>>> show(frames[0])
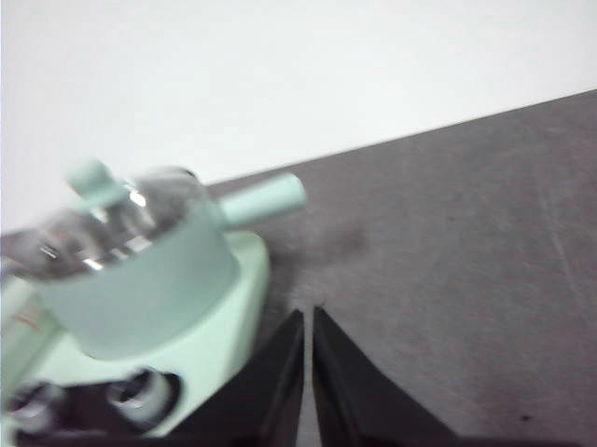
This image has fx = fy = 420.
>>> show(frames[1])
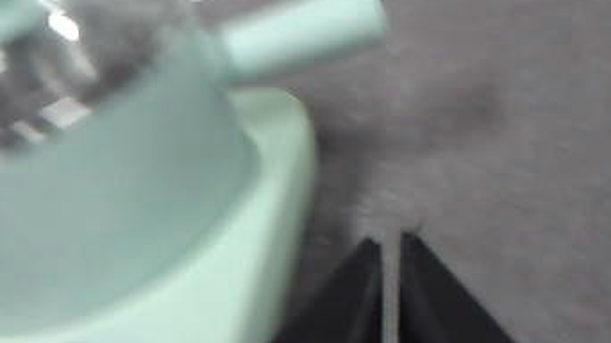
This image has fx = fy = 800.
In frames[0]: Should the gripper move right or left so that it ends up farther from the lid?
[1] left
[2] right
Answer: 2
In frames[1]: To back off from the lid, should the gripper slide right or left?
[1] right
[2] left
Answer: 1
